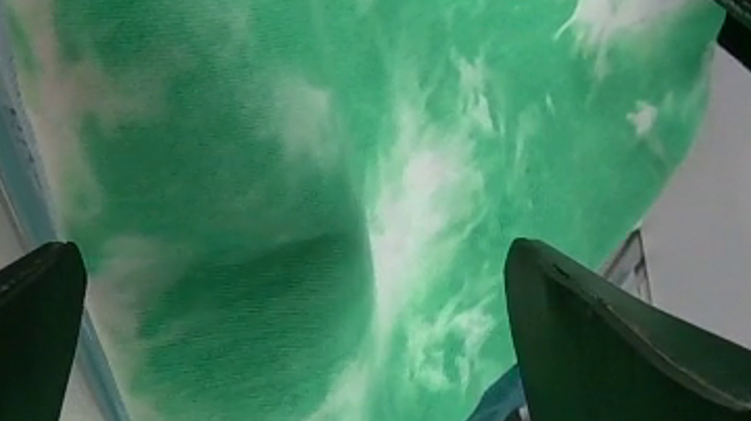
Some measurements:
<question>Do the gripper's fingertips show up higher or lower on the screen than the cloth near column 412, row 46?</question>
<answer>Lower</answer>
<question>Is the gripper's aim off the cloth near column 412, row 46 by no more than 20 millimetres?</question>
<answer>No</answer>
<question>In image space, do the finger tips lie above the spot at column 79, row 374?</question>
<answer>Yes</answer>
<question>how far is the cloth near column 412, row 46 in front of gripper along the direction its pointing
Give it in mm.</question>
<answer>74 millimetres</answer>
